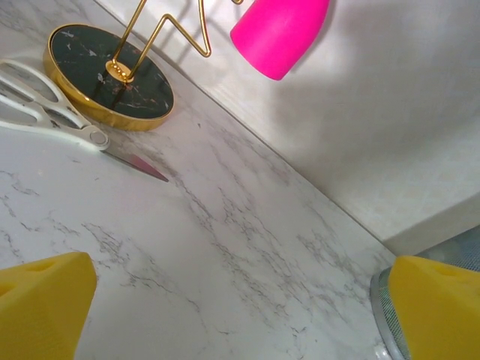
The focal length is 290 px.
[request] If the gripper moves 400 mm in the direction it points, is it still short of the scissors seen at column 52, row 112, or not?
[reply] no
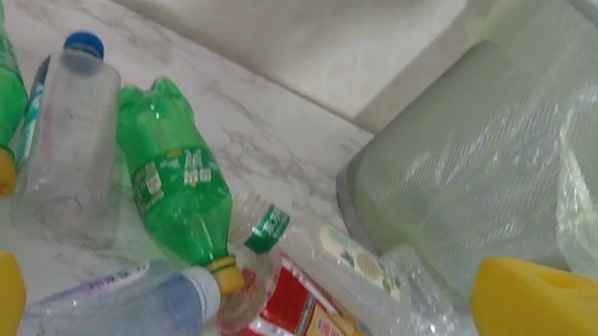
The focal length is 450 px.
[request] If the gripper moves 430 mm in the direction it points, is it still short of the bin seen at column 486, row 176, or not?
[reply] no
